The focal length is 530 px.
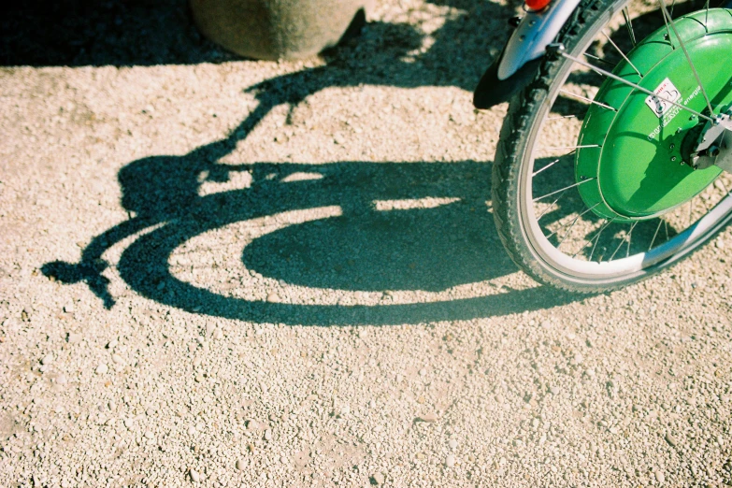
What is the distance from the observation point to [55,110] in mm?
3160

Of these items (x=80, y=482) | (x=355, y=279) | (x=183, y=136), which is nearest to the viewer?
(x=80, y=482)

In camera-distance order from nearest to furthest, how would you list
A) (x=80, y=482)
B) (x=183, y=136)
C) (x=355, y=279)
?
(x=80, y=482) → (x=355, y=279) → (x=183, y=136)

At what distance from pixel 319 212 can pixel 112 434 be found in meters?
1.37

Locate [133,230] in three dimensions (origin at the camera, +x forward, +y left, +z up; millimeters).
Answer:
(2721, 1195, 70)

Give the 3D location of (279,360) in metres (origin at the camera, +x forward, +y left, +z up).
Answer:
(2.33, 0.38, -0.51)

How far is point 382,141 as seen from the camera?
3012 mm

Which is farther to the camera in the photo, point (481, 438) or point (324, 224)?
point (324, 224)

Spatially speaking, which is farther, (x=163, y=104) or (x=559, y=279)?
(x=163, y=104)

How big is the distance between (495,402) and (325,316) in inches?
32.7

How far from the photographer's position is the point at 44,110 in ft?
10.4

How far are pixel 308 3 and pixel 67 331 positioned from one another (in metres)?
2.23

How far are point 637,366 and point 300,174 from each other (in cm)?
188

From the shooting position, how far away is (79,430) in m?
2.17

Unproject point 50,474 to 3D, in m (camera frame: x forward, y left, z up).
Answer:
(2.07, 1.24, -0.90)

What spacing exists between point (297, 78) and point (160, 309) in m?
1.68

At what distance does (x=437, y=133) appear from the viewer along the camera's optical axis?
3043mm

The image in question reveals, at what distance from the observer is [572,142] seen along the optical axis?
299 cm

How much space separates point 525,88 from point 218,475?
71.9 inches

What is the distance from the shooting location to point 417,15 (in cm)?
365

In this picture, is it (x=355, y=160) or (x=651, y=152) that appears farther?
(x=355, y=160)

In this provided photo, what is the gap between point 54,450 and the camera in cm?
212

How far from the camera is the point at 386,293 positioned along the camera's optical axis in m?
2.51
